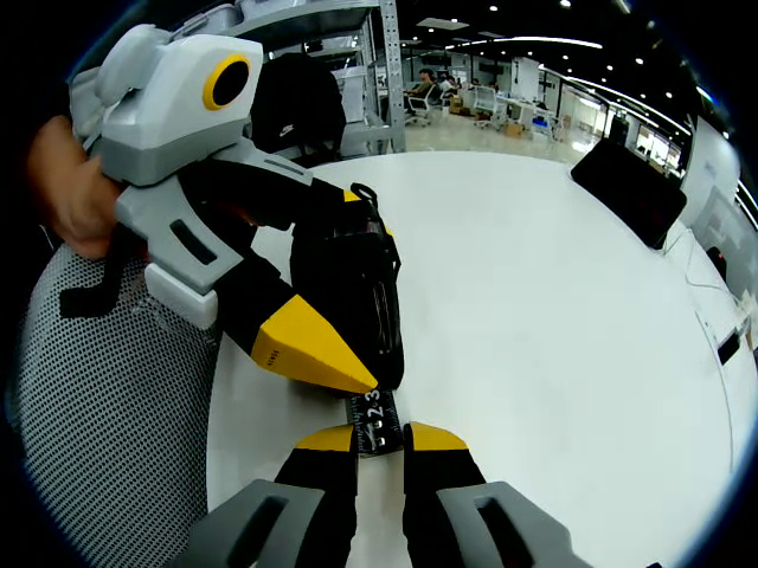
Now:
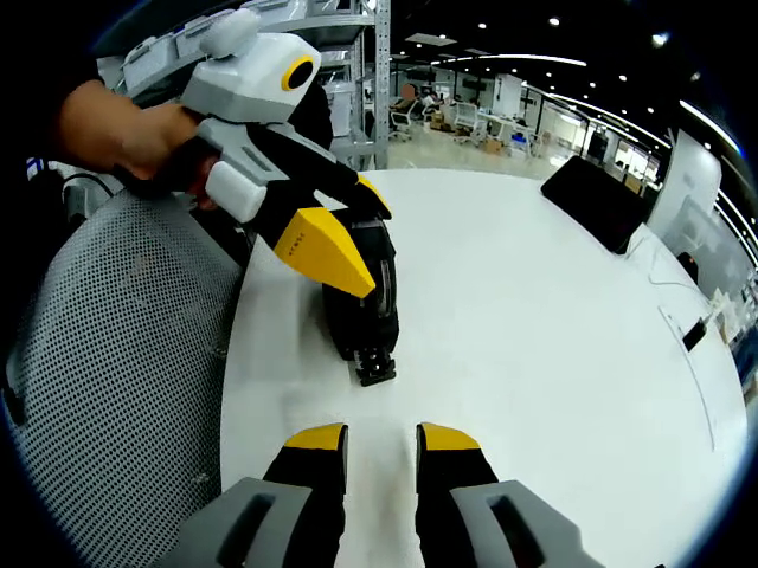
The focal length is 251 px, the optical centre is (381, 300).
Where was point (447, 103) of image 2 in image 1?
[464, 87]
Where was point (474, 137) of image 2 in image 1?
[494, 121]
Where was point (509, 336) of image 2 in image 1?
[541, 357]
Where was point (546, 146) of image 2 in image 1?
[567, 130]
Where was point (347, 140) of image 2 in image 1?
[362, 125]
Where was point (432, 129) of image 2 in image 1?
[452, 114]
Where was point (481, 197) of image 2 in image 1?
[506, 181]
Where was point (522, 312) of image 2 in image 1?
[557, 325]
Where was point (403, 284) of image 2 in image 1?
[415, 290]
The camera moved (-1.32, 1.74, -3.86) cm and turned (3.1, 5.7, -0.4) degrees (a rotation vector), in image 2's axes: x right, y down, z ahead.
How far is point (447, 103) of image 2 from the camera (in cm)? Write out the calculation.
Match in image 1: (464, 87)
Lens distortion: too large to triangulate
Depth by eye: about 314.2 cm
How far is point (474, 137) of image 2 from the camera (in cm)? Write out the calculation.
Match in image 1: (494, 121)
Lens distortion: too large to triangulate
Depth by eye: about 306.7 cm
